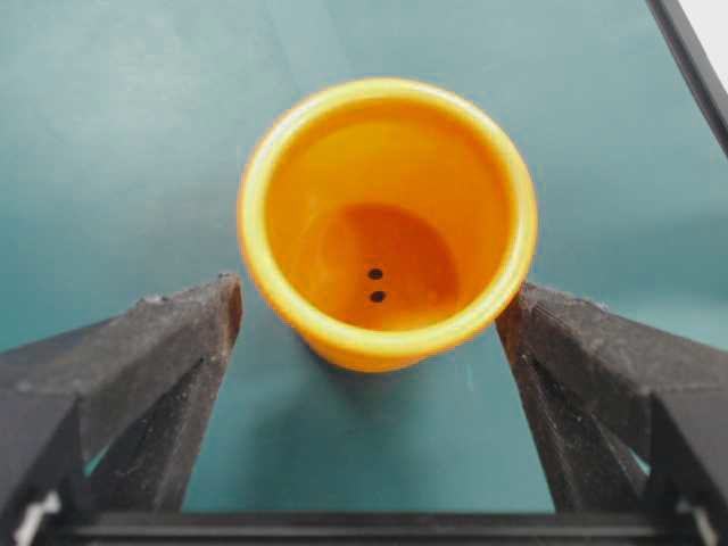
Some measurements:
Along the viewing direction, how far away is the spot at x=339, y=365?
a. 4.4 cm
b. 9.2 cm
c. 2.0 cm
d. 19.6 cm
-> d. 19.6 cm
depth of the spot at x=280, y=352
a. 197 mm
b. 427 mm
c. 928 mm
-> a. 197 mm
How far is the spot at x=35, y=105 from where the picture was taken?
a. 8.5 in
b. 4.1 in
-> a. 8.5 in
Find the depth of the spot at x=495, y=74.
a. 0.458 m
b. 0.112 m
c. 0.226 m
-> c. 0.226 m
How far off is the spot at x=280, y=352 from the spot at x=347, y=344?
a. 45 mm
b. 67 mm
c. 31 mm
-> b. 67 mm
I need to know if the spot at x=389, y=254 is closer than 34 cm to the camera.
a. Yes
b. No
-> a. Yes
